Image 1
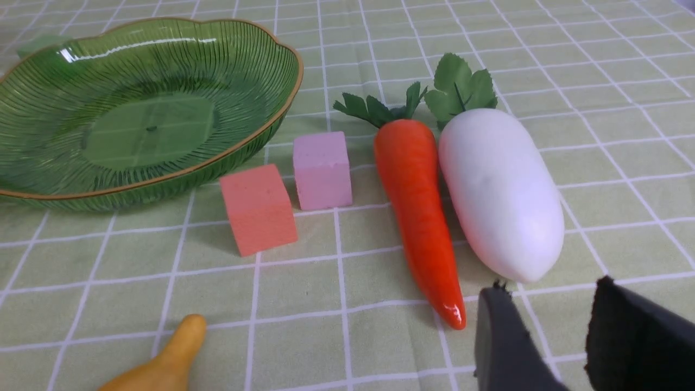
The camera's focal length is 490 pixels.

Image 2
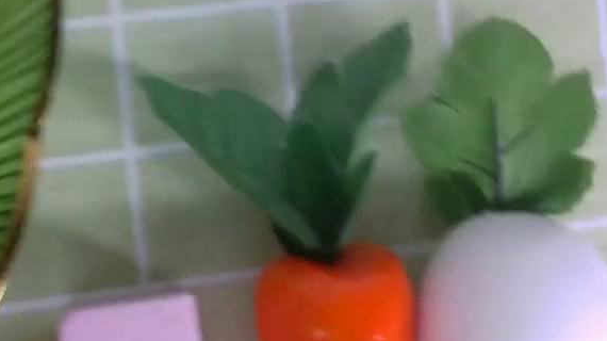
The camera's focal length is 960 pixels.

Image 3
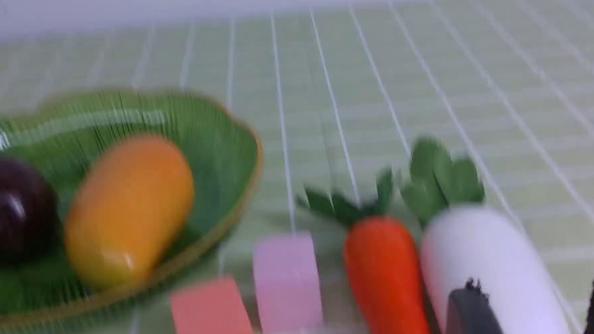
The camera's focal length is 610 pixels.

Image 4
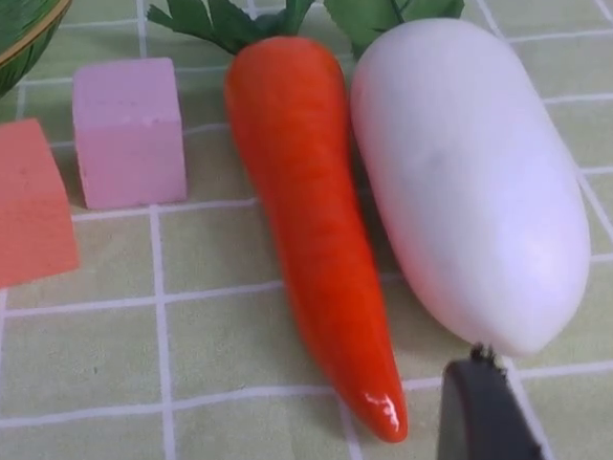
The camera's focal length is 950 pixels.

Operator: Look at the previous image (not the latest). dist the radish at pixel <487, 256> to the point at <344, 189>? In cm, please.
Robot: 16.9
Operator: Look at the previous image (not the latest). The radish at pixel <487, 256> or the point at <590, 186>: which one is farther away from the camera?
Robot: point at <590, 186>
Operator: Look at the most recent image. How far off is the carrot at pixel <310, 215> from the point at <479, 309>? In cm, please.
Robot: 5.9
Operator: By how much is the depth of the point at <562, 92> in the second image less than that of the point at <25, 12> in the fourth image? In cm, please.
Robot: 10.9
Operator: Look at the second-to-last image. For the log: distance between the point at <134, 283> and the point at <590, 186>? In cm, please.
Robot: 33.3
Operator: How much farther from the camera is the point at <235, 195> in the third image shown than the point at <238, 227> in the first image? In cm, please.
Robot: 11.9
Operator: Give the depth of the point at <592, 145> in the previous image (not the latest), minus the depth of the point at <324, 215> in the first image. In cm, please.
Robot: 16.6
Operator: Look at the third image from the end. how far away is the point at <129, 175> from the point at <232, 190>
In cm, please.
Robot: 3.2
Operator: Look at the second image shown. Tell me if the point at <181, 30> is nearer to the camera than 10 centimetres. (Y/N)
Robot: N
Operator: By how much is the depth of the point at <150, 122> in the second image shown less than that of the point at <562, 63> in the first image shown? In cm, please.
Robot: 17.9
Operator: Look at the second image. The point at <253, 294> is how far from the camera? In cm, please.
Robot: 29.8
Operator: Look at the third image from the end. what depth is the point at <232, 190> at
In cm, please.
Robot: 29.9
